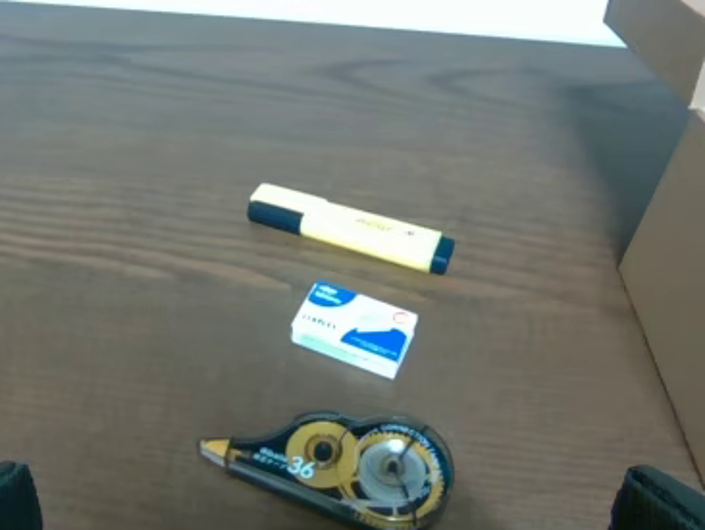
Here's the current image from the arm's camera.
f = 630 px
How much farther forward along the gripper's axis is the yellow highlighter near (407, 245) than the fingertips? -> Approx. 23.9 cm.
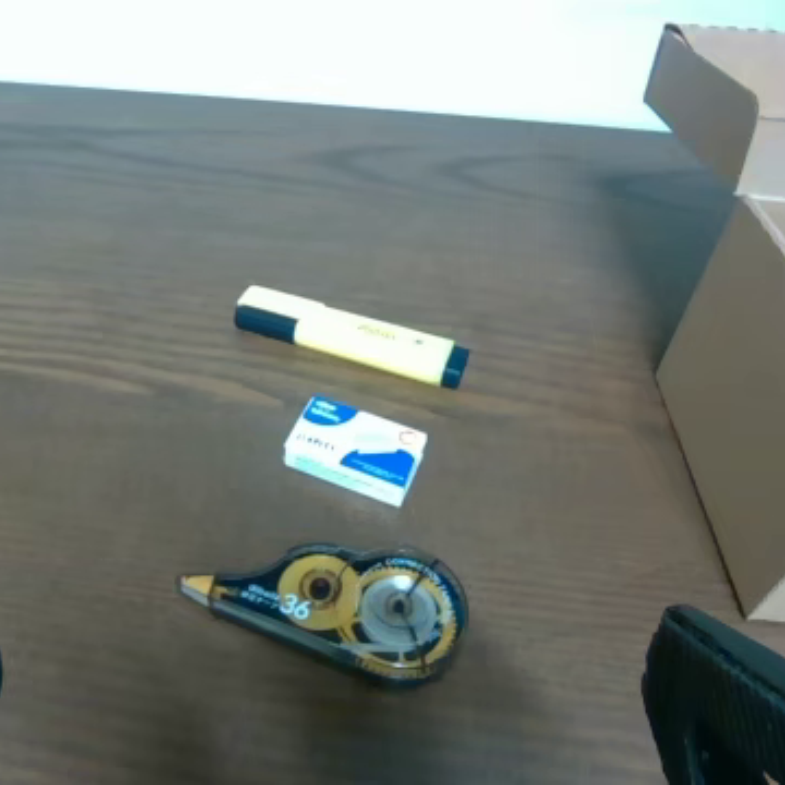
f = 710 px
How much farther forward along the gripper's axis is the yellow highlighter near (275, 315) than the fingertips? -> Approx. 26.1 cm.
